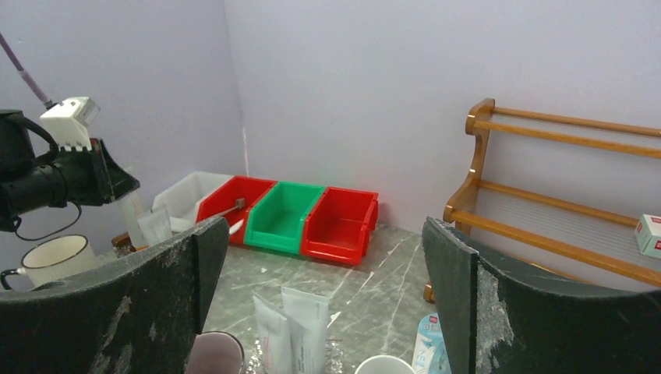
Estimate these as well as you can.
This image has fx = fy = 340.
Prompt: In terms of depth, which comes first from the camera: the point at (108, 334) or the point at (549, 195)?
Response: the point at (108, 334)

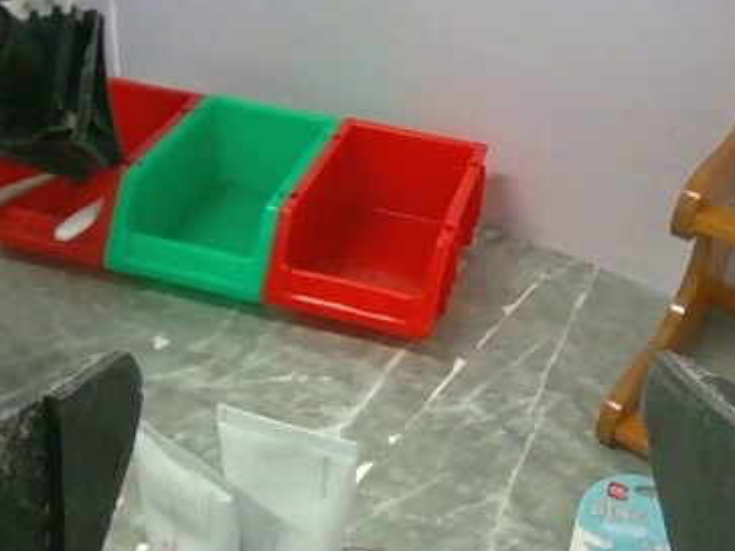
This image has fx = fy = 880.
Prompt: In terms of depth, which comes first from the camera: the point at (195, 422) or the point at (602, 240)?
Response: the point at (195, 422)

